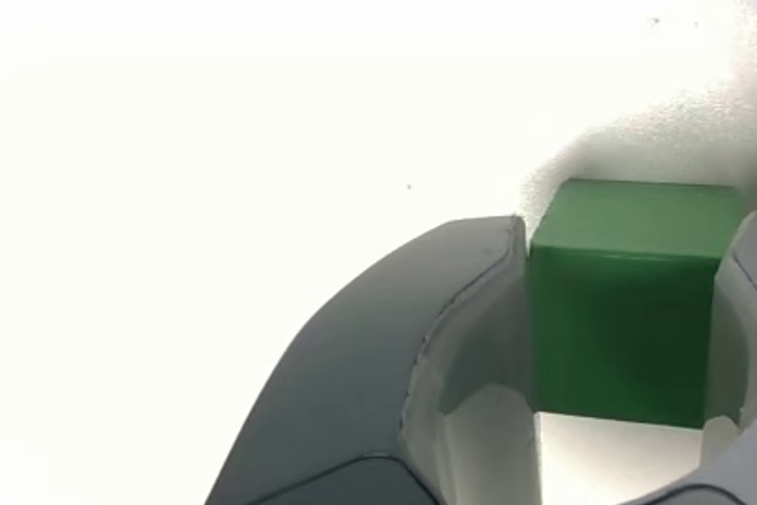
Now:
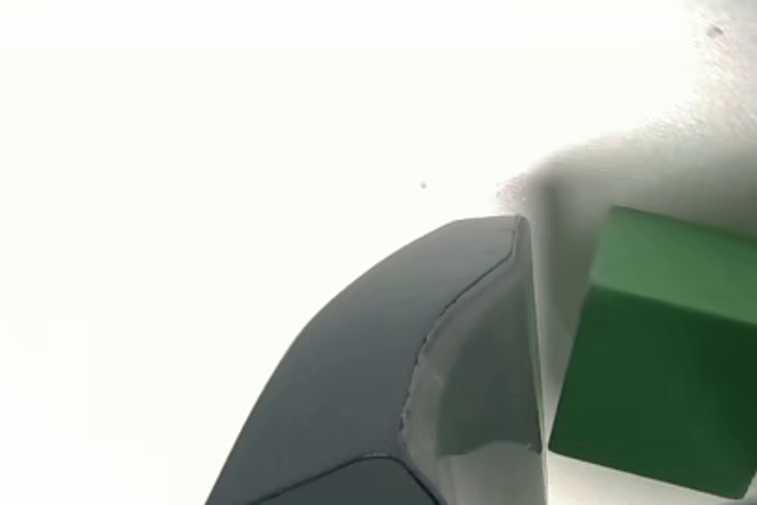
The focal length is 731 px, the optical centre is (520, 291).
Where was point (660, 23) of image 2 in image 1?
[603, 19]
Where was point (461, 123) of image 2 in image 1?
[436, 127]
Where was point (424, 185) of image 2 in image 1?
[410, 185]
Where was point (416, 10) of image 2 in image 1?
[386, 28]
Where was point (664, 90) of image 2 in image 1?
[614, 80]
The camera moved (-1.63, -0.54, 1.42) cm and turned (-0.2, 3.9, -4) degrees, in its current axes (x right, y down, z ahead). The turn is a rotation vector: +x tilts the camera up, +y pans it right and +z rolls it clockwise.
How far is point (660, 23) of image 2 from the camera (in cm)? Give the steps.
Same point in image 1: (603, 19)
Lens distortion: small
Corrected for the turn = (603, 19) rotated by (0.2, -3.9, 4) degrees = (572, 22)
Disparity in x = 572 - 660 = -88 px
Pixels from centre = 572 - 520 = 52 px
Depth = (focal length * move right - pixels from centre * move ahead) / disparity = (731 * (-1.63) - 52 * 1.42) / (-88) = (-1191.53 - 73.84) / (-88) = -1265.37 / (-88) = 14.4 cm
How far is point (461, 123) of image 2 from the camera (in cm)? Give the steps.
Same point in image 1: (436, 127)
Lens distortion: small
Corrected for the turn = (436, 127) rotated by (0.2, -3.9, 4) degrees = (397, 115)
Disparity in x = 397 - 461 = -64 px
Pixels from centre = 397 - 520 = -123 px
Depth = (focal length * move right - pixels from centre * move ahead) / disparity = (731 * (-1.63) - (-123) * 1.42) / (-64) = (-1191.53 - (-174.66)) / (-64) = -1016.87 / (-64) = 15.9 cm
